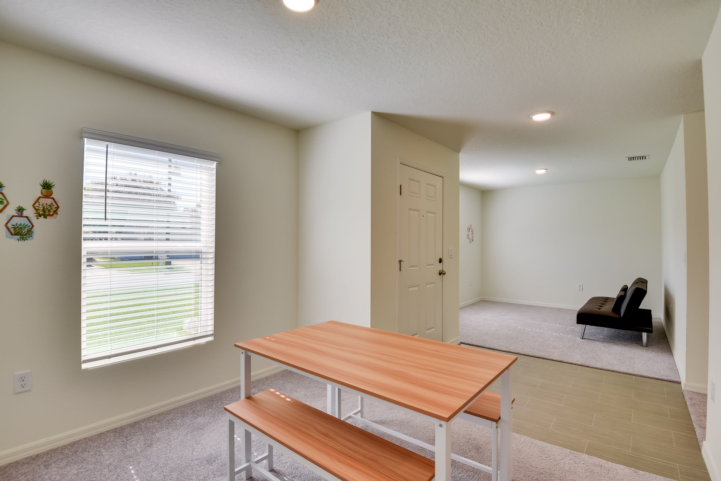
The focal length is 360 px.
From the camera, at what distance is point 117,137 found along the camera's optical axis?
245 centimetres

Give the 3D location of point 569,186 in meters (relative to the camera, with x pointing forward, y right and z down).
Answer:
(6.80, 3.97, -1.03)

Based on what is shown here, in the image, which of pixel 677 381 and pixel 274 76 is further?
pixel 677 381

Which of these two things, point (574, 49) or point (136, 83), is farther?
point (136, 83)

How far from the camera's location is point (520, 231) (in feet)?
24.2

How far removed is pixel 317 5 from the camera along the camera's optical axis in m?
1.75

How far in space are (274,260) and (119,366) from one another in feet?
4.90

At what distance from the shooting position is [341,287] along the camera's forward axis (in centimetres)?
338

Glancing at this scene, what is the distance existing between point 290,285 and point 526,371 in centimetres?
253

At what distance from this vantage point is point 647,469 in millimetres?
2037

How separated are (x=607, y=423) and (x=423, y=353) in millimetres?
1826

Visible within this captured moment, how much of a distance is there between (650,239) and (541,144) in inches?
141

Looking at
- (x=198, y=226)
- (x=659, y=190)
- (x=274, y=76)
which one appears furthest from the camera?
(x=659, y=190)

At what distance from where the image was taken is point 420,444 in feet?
6.99

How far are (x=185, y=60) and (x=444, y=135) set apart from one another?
2.54m

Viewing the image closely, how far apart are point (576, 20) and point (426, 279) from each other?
263cm

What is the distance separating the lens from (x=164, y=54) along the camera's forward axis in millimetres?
2213

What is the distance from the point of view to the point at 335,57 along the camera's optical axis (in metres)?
2.26

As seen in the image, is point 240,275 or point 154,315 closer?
point 154,315

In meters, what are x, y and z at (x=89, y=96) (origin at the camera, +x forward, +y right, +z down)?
(2.38, -1.81, -0.96)

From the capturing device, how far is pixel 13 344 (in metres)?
2.11

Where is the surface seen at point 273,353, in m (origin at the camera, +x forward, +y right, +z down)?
(1.77, -0.43, 0.56)

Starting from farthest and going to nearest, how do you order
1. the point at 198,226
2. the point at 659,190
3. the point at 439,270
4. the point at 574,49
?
the point at 659,190 → the point at 439,270 → the point at 198,226 → the point at 574,49
